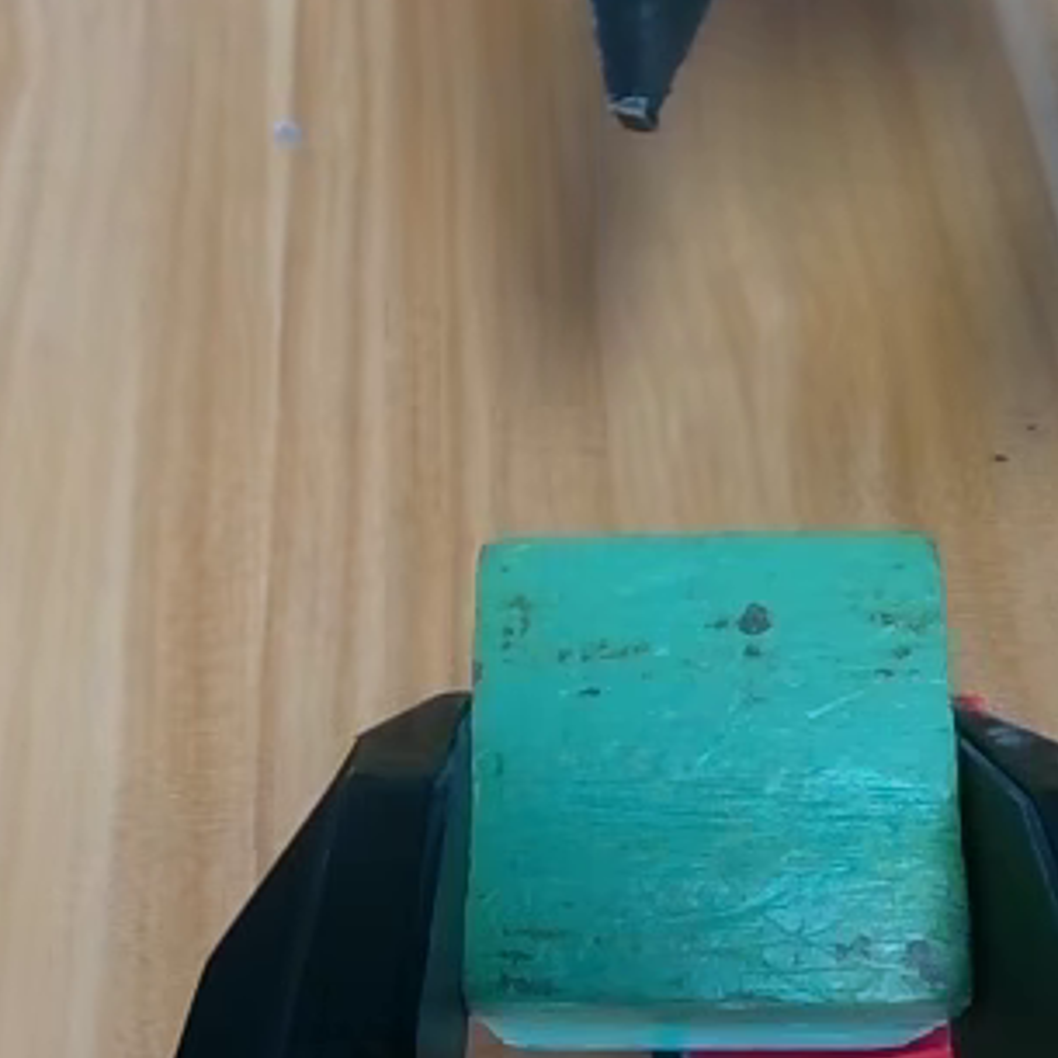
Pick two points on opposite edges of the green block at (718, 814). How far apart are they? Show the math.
Actual size ≈ 4.2 cm
Opposite edges: (718, 535), (718, 1045)
Size in the image = 1045 − 535 = 510 px
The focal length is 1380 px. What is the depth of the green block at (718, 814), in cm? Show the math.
Depth = focal length × actual size / size in the image = 1380 × 4.2 / 510 = 11.4 cm
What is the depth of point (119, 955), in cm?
20.1
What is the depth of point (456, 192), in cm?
26.1
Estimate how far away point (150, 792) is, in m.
0.213
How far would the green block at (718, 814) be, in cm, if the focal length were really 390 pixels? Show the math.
Depth = focal length × actual size / size in the image = 390 × 4.2 / 510 = 3.2 cm
